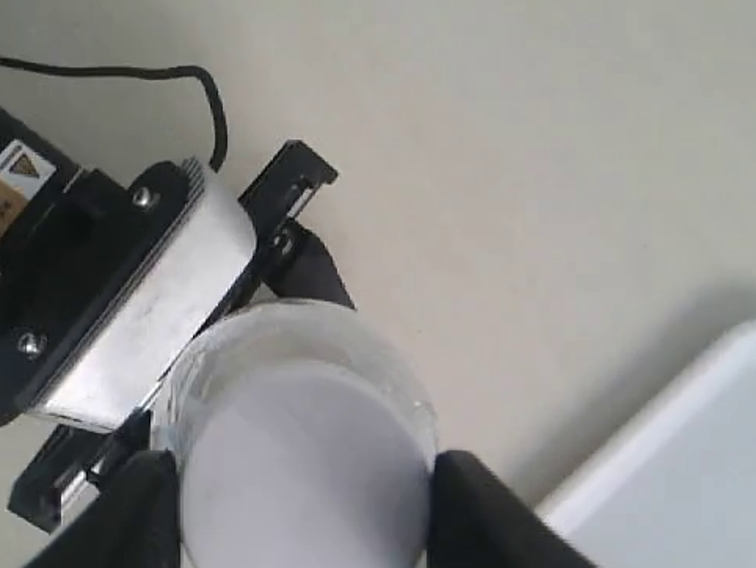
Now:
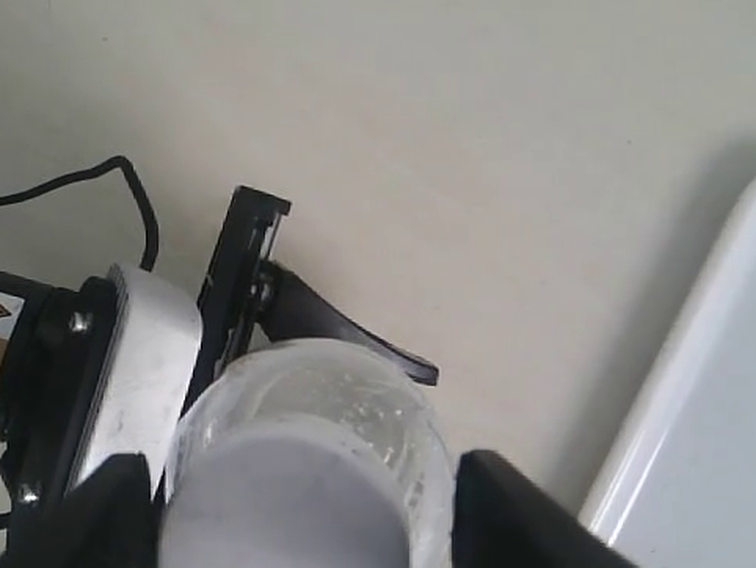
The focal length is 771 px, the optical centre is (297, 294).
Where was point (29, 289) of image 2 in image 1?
[61, 160]
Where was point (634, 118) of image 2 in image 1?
[657, 227]
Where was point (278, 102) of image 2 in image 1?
[342, 83]
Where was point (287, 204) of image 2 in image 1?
[333, 174]
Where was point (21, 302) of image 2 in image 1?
[52, 169]
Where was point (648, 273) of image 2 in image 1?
[618, 371]
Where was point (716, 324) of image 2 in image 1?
[660, 437]
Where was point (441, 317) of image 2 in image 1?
[418, 341]
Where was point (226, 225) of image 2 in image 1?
[271, 176]
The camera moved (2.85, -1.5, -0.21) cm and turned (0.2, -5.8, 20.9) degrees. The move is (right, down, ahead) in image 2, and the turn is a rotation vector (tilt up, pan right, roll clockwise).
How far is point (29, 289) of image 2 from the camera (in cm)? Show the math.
In image 1: (61, 160)
Lens distortion: small
Without the rotation = (61, 160) rotated by (-0.2, 5.8, -20.9) degrees = (112, 243)
Disparity in x = 112 - 29 = 83 px
Pixels from centre = 112 - 297 = -185 px
Depth = (focal length * move right - pixels from centre * move ahead) / disparity = (771 * 2.85 - (-185) * (-0.21)) / 83 = (2197.35 - 38.85) / 83 = 2158.5 / 83 = 26.0 cm
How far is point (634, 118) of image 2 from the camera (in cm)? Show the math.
In image 1: (657, 227)
Lens distortion: small
Without the rotation = (657, 227) rotated by (-0.2, 5.8, -20.9) degrees = (704, 81)
Disparity in x = 704 - 634 = 70 px
Pixels from centre = 704 - 297 = 407 px
Depth = (focal length * move right - pixels from centre * move ahead) / disparity = (771 * 2.85 - 407 * (-0.21)) / 70 = (2197.35 - (-85.47)) / 70 = 2282.82 / 70 = 32.6 cm
